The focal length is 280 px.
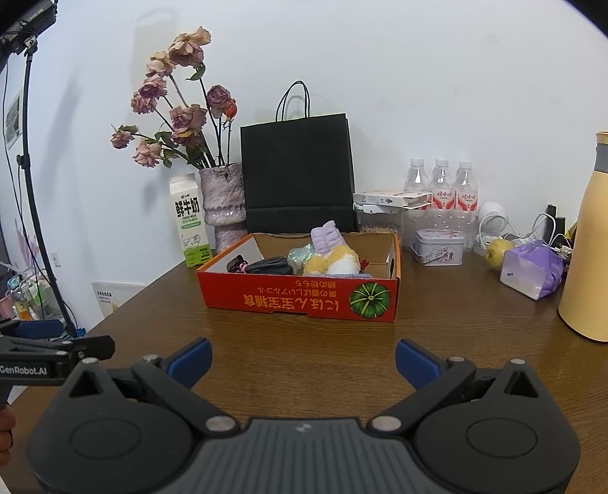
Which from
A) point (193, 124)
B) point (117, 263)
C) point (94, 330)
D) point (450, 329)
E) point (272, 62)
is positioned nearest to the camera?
point (450, 329)

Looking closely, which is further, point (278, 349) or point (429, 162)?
point (429, 162)

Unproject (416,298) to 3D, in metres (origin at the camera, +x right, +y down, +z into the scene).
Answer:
(0.190, 0.042, 0.455)

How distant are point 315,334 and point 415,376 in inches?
11.65

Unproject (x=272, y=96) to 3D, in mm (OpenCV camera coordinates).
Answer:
(-84, -465, 633)

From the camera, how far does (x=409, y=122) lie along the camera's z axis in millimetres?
583

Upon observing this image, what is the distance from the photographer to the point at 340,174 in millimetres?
567

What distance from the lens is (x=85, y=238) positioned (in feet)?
3.335

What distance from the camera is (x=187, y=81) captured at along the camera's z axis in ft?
2.135

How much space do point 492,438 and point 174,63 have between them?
618 mm

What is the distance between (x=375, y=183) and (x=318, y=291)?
1.300ft

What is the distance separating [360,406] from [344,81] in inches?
27.13

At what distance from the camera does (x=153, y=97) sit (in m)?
0.456

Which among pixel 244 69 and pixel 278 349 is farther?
pixel 244 69

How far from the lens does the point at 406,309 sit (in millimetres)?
429

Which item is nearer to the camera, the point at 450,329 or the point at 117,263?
the point at 450,329

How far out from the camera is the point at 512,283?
0.435 meters

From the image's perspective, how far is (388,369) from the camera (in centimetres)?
31.2

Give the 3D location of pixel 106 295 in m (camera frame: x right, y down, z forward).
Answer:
(-0.953, 0.104, 1.109)

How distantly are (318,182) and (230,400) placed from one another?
469 mm

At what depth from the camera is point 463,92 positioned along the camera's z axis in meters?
0.507

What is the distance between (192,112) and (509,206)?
2.644ft

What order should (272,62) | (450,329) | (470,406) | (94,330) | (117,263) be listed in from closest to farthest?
1. (470,406)
2. (450,329)
3. (94,330)
4. (272,62)
5. (117,263)
